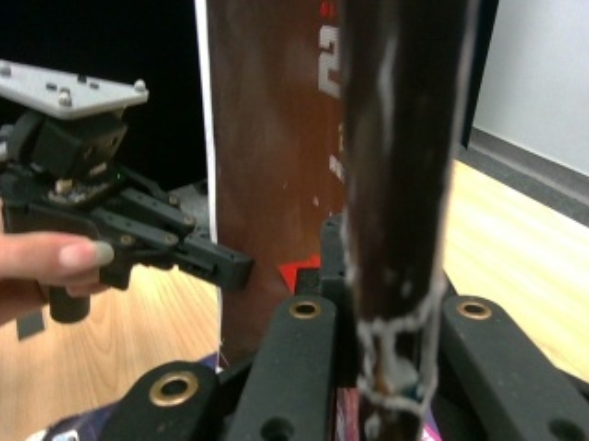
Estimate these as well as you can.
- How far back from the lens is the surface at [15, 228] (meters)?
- About 0.21 meters
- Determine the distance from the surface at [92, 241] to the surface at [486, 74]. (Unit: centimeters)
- About 172 centimeters
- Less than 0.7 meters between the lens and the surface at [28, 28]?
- No
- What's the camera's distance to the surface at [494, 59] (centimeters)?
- About 150 centimeters
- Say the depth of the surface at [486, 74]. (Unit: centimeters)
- About 156 centimeters
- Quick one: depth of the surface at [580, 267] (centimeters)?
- About 36 centimeters
